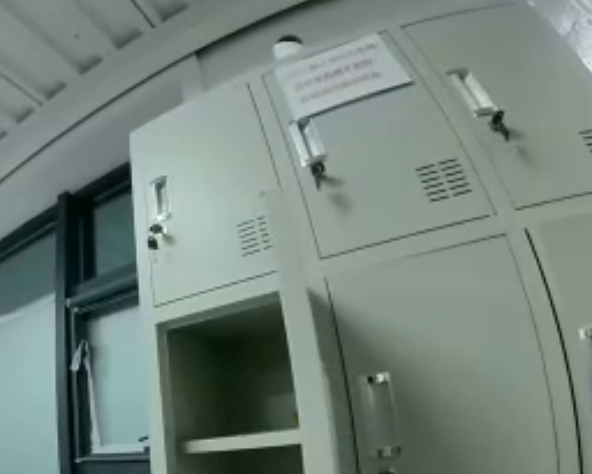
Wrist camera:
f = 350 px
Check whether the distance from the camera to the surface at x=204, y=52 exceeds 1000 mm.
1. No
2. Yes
2
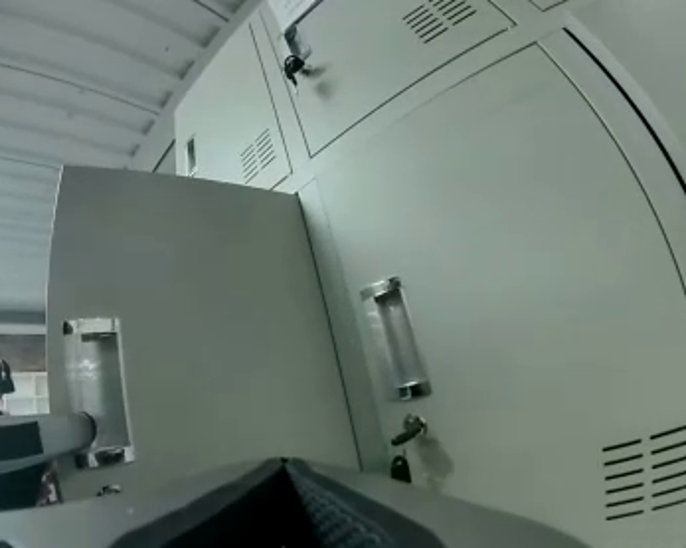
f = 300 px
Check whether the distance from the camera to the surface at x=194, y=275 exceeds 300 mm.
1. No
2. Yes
1
